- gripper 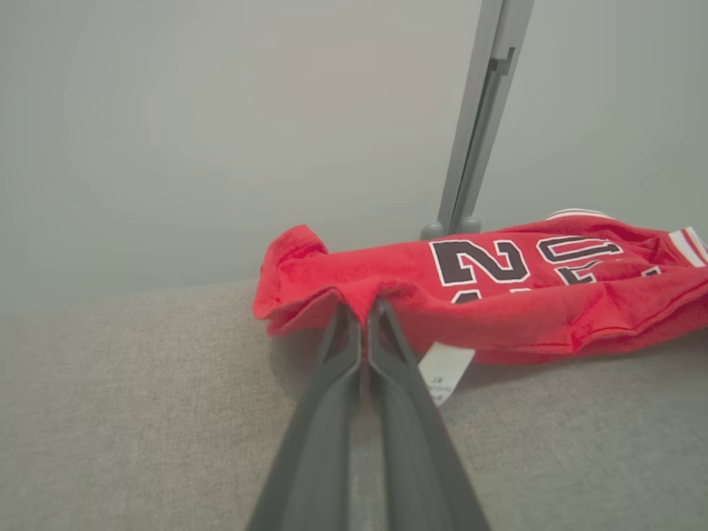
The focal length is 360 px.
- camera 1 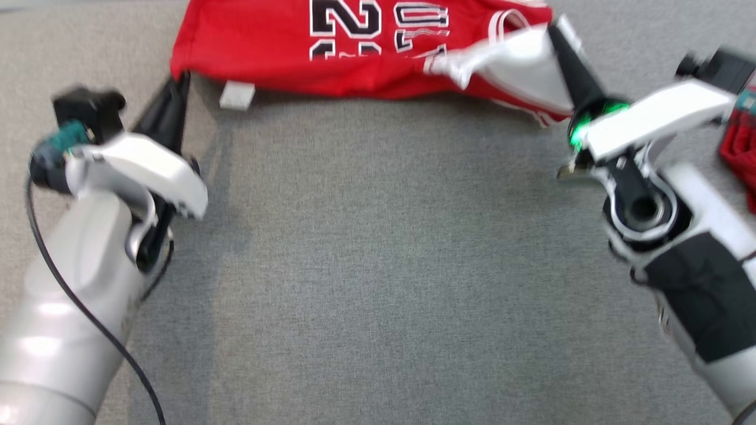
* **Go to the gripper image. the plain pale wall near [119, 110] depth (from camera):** 41.3 cm
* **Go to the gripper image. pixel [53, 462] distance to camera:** 16.7 cm
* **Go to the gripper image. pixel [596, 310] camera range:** 22.9 cm
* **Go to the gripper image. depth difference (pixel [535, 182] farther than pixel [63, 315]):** 36.7 cm
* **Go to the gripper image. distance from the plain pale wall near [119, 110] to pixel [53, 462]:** 38.1 cm
